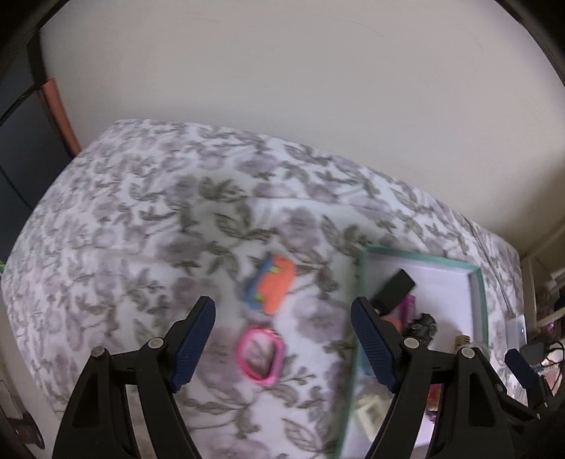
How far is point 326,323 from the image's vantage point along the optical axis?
236 mm

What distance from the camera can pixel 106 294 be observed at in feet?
0.759

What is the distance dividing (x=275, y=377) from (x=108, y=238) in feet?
1.080

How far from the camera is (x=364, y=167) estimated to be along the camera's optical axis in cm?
36.9

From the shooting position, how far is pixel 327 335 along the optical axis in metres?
0.229

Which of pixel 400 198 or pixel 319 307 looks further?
pixel 400 198

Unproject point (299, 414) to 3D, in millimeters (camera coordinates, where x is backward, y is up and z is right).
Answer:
(-182, -188, 19)

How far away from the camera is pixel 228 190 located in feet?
1.081

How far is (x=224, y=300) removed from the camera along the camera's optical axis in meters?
0.246

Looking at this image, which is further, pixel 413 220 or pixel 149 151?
pixel 149 151

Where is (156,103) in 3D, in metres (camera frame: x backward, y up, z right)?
(-0.436, 0.386, -0.345)

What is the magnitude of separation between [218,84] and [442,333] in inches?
23.71

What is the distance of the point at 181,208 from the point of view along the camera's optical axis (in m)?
0.310

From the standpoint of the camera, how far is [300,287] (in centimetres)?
25.7

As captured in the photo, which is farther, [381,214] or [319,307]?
[381,214]

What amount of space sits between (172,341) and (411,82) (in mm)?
411

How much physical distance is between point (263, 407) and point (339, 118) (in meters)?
0.442

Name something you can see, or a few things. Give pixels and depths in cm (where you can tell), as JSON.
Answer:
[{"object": "pink ring", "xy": [261, 355]}, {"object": "teal-rimmed box", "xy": [423, 258], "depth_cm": 25.7}]
